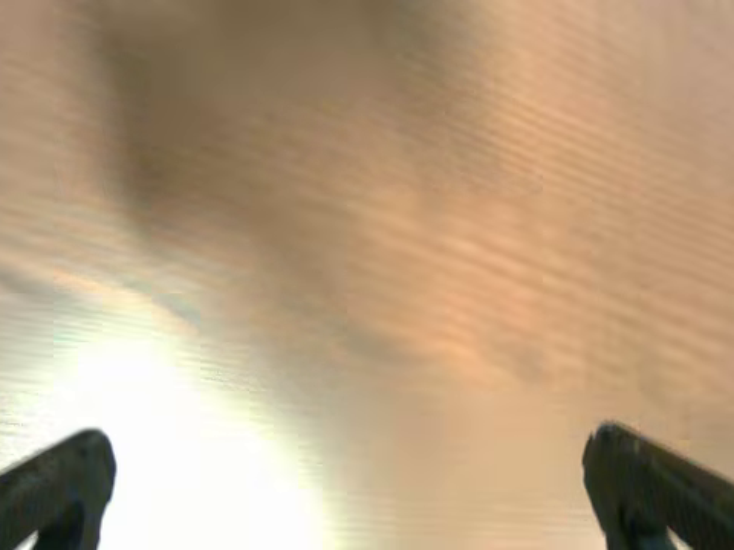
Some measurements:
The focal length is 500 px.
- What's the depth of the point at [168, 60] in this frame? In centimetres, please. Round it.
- The point at [168, 60] sits about 18 cm away.
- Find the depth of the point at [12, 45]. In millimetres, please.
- Estimated at 161 mm.
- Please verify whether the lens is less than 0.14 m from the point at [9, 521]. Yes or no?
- Yes.
